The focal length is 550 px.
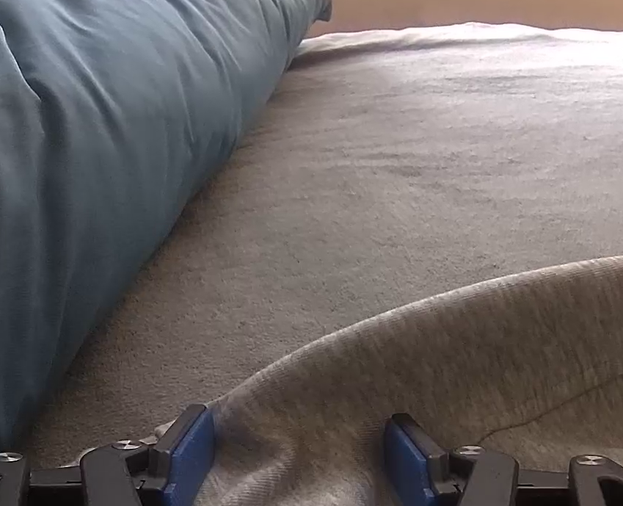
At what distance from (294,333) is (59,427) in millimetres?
102

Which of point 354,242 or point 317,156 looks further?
point 317,156

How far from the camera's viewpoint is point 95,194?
0.201m

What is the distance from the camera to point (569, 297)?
0.131m

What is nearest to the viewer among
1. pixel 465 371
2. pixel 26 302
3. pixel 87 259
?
pixel 465 371

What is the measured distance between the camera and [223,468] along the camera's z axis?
132mm

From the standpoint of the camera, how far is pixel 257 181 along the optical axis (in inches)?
13.80

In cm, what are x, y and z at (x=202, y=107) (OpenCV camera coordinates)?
(-5.9, -8.1, 29.3)

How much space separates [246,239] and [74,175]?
115 mm

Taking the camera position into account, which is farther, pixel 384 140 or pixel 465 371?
pixel 384 140

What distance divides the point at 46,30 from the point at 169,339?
6.17 inches

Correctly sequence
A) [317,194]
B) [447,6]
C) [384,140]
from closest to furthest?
[317,194]
[384,140]
[447,6]

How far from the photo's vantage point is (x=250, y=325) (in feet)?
0.752

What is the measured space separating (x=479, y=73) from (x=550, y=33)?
0.811 feet

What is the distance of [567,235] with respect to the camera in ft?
0.839

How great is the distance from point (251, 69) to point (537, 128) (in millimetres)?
214

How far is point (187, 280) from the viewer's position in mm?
264

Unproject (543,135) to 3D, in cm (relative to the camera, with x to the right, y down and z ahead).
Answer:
(16.7, -8.7, 36.8)

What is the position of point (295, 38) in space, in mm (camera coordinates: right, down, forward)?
(-15, -206, 499)

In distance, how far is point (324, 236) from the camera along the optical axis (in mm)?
282

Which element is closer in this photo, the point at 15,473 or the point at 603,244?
the point at 15,473

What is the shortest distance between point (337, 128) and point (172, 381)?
26.4 cm

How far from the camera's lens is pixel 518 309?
0.433 ft
